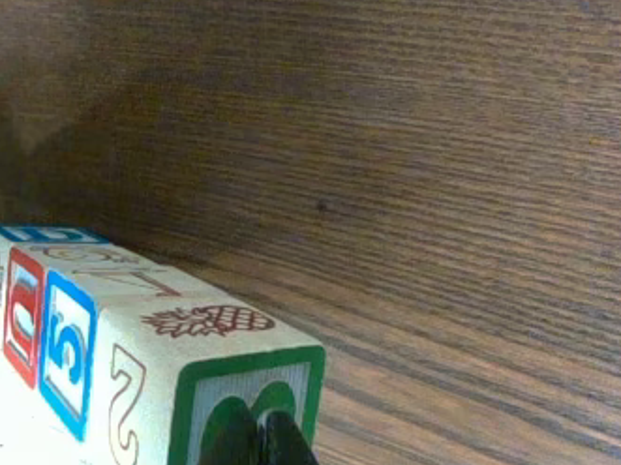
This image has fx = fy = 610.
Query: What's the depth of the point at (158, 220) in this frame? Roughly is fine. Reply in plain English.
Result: The camera sees the point at (158, 220) at a depth of 18 cm.
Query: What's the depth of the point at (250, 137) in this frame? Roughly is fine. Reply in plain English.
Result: The camera sees the point at (250, 137) at a depth of 17 cm.
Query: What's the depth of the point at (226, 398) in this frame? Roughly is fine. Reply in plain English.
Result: The camera sees the point at (226, 398) at a depth of 10 cm.
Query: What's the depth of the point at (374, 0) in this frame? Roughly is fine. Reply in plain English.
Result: The camera sees the point at (374, 0) at a depth of 16 cm.
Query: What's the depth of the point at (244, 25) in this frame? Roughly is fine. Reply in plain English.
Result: The camera sees the point at (244, 25) at a depth of 17 cm.
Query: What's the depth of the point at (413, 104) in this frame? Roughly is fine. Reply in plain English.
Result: The camera sees the point at (413, 104) at a depth of 16 cm.
